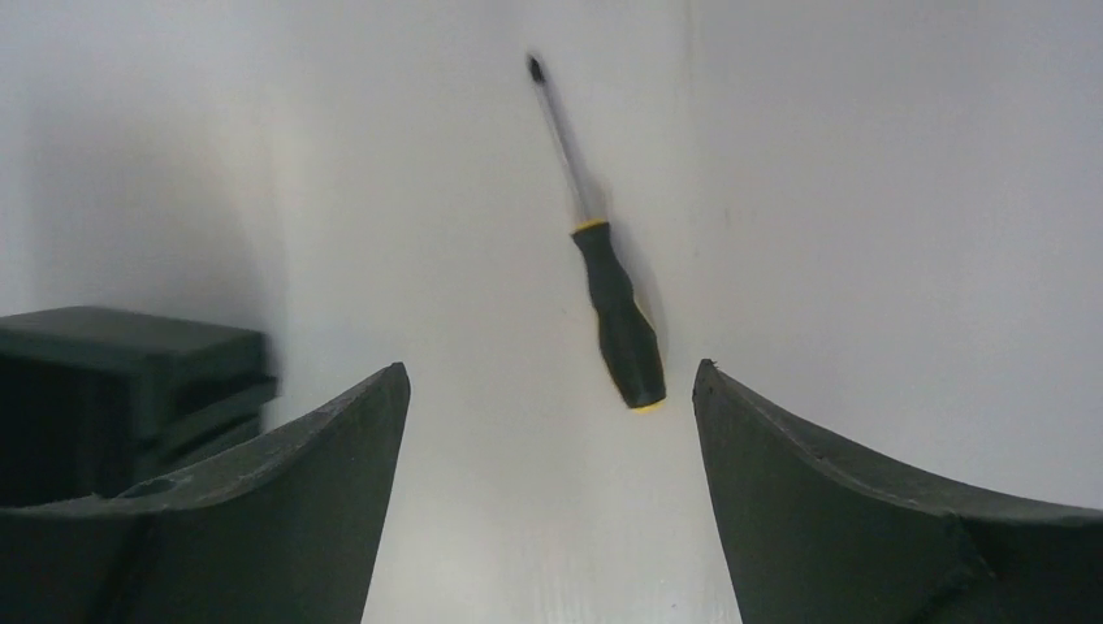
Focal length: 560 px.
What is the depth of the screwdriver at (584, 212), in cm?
23.6
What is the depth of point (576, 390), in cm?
26.1
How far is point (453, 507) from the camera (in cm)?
27.9
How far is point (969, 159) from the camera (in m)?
0.226
